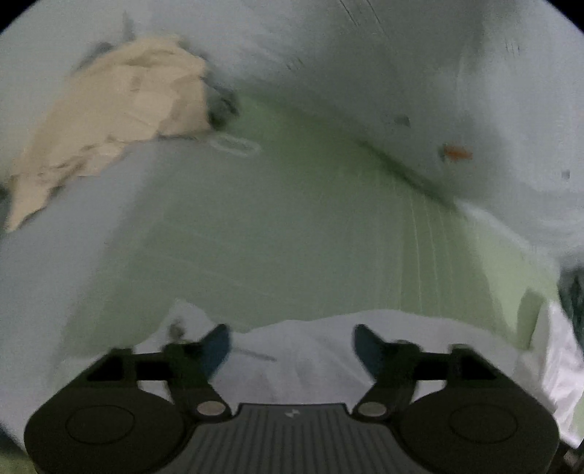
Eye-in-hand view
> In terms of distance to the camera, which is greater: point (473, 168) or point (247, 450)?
point (473, 168)
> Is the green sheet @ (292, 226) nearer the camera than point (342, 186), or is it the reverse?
green sheet @ (292, 226)
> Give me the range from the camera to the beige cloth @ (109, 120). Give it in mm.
363
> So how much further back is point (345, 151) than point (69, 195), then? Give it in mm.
183
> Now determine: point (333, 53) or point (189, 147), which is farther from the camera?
point (189, 147)
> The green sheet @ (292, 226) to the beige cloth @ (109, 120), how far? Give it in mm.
387
